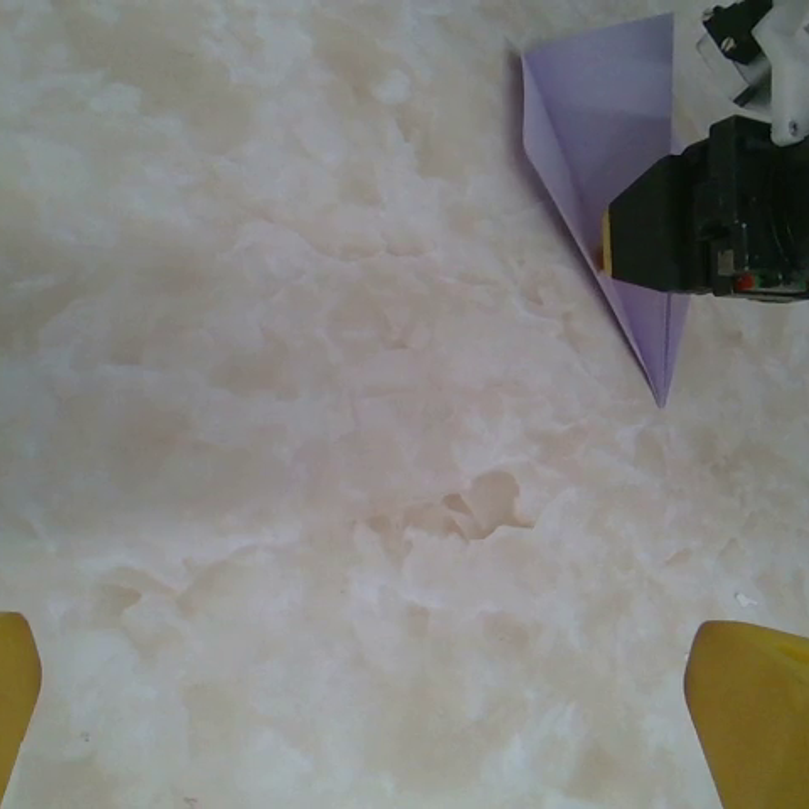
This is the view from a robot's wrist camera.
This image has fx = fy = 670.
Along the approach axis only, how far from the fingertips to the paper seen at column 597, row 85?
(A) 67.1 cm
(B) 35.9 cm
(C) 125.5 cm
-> B
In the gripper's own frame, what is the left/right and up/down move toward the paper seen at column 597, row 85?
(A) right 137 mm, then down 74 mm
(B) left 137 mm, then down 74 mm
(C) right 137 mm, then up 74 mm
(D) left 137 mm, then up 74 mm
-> C
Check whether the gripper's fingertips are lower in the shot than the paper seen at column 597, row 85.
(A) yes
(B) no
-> A
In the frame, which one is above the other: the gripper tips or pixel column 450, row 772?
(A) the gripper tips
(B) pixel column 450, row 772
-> A
